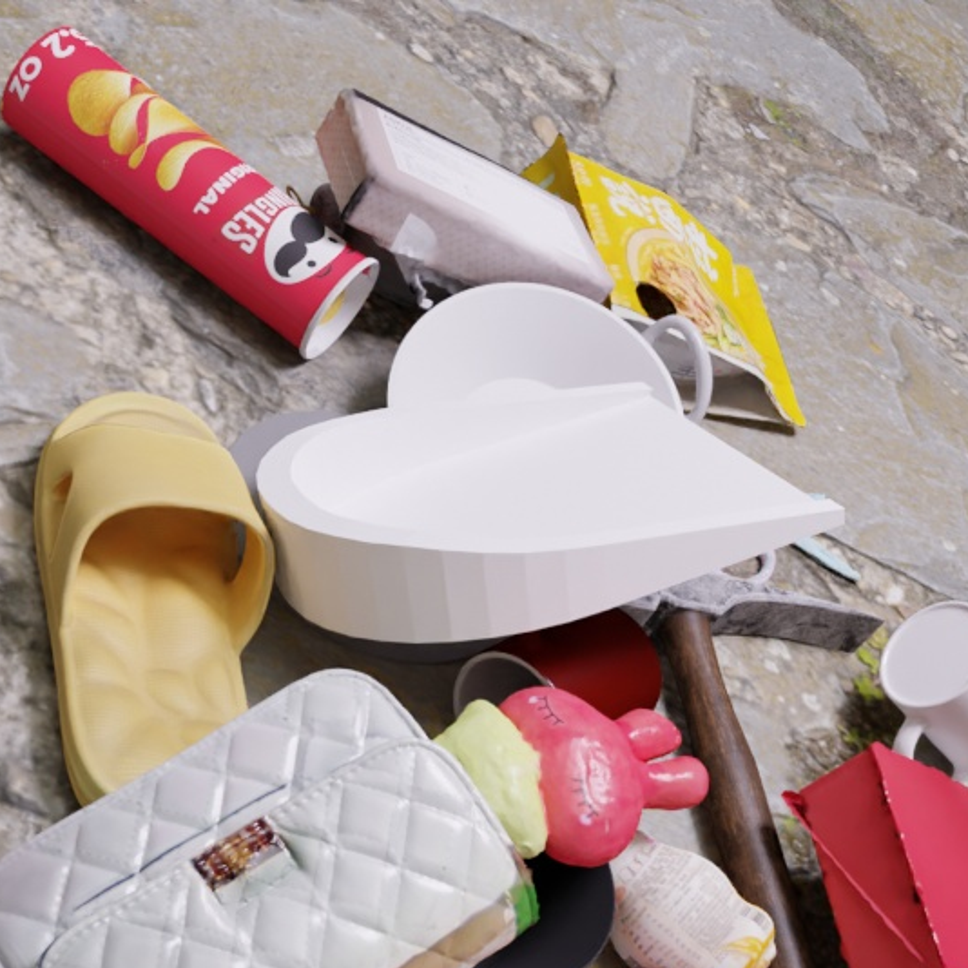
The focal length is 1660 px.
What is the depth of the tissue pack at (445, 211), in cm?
99.4
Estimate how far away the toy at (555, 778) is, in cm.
75.6
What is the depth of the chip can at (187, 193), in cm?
95.5
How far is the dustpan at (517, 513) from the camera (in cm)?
83.1
